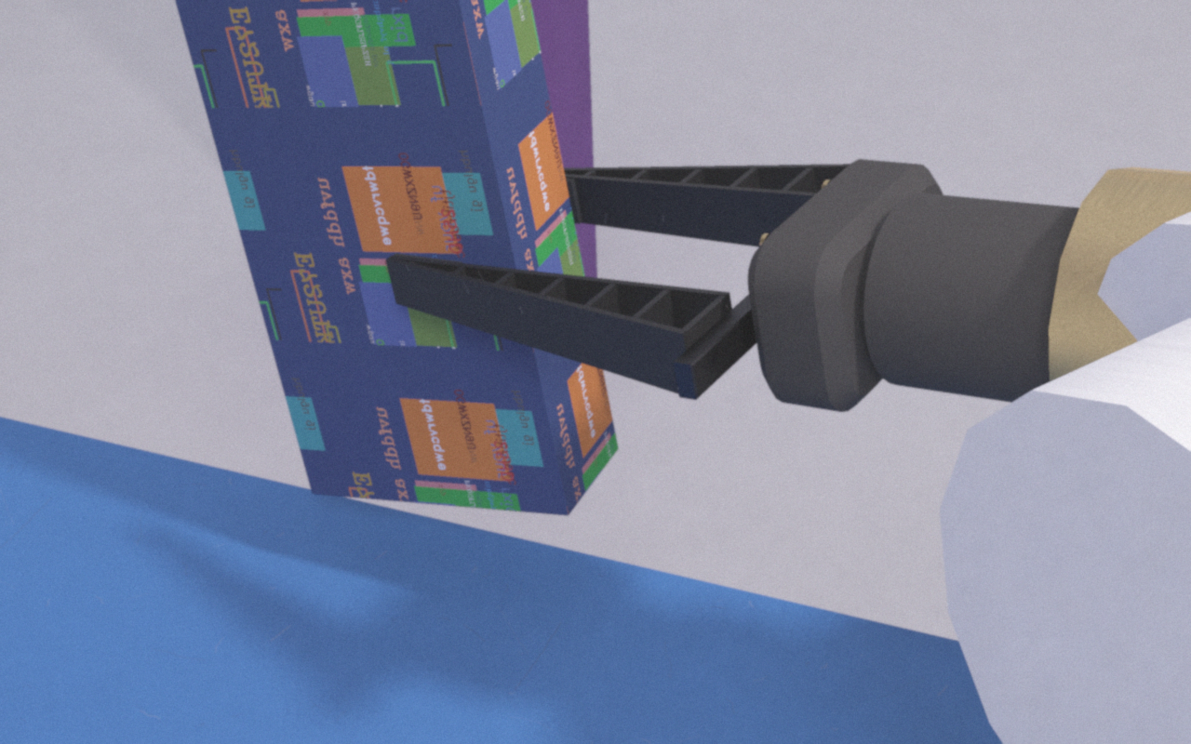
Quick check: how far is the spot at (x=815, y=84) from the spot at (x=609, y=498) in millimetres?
around 858 mm
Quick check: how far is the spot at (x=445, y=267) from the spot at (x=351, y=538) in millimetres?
around 156 mm
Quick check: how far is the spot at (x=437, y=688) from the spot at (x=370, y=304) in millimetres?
around 124 mm
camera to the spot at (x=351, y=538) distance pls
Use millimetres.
around 727 mm
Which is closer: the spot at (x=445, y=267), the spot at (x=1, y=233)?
the spot at (x=445, y=267)
